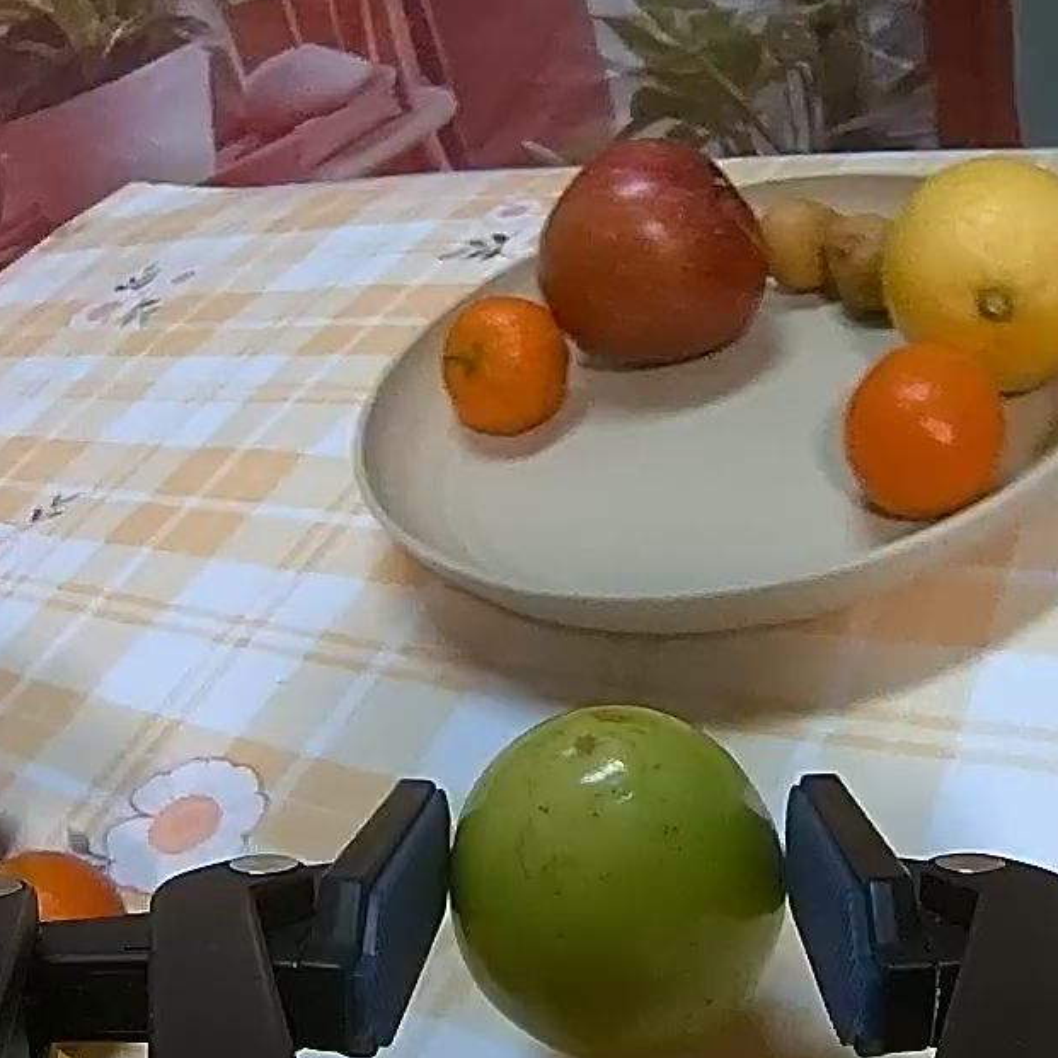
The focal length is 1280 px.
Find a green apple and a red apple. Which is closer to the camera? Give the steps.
Green apple: at (617, 852), depth: about 13.0 cm
Red apple: at (651, 256), depth: about 32.0 cm
Comparison: 13.0 < 32.0
Answer: green apple
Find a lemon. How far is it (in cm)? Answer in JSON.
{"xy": [1000, 273], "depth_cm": 26.8}
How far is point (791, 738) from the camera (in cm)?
24.0
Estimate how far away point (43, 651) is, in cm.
32.8
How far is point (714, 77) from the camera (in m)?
0.90
